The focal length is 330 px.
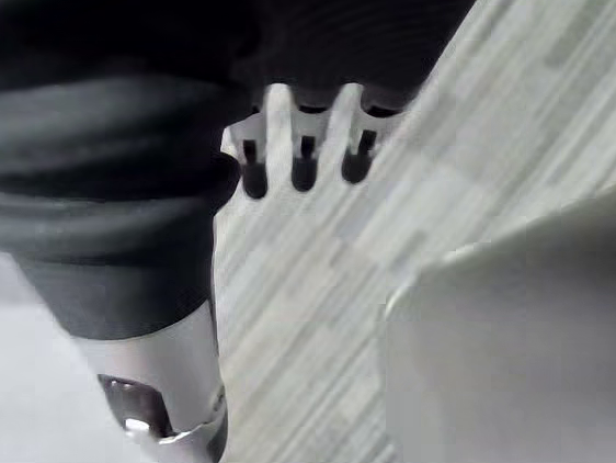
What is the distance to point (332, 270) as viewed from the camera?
0.594 m

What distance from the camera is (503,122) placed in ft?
1.699

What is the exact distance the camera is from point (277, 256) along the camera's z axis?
644 mm

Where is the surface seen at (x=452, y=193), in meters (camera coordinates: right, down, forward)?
(0.232, -0.061, 0.533)

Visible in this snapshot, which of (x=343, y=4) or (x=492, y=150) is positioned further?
(x=492, y=150)

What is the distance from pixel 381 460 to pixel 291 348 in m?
0.231

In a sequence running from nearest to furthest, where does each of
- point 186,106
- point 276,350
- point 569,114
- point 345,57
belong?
point 186,106
point 345,57
point 569,114
point 276,350

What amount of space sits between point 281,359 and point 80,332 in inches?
23.31

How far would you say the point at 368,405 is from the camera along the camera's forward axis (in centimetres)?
53.4

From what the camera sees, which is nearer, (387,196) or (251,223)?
(387,196)

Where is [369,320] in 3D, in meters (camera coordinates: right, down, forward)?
(0.106, 0.151, 0.553)

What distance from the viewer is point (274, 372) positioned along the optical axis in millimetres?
612

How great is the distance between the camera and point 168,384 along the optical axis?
0.231ft

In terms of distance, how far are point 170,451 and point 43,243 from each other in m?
0.062

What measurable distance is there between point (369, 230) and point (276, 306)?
22.8cm

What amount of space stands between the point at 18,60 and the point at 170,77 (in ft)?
0.051

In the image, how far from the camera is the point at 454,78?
55.8 centimetres

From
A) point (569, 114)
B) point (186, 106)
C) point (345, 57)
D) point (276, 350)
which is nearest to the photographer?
point (186, 106)

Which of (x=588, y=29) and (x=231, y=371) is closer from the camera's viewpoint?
(x=588, y=29)

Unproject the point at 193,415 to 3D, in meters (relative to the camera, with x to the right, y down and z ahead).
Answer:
(-0.028, 0.045, 0.079)

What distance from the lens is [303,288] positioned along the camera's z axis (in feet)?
2.008

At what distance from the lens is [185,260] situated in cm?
6.1

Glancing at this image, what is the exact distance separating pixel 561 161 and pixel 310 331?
470 mm
